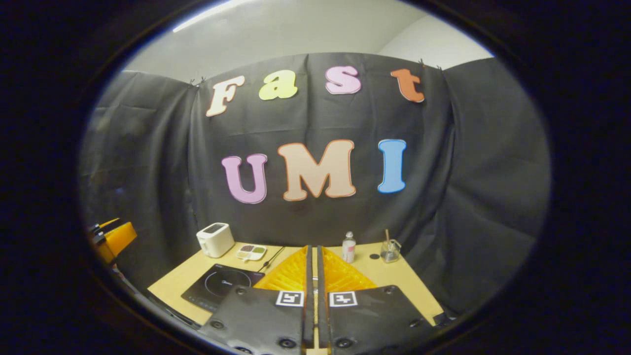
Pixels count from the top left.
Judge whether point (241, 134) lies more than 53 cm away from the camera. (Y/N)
Y
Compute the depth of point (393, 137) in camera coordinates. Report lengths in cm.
It's 77.6 cm away.
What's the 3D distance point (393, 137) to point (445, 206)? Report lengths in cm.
I'd say 60.9 cm.
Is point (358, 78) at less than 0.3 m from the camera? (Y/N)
N
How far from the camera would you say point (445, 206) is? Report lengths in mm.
About 753 mm from the camera.
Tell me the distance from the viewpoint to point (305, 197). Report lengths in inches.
33.0 in from the camera.
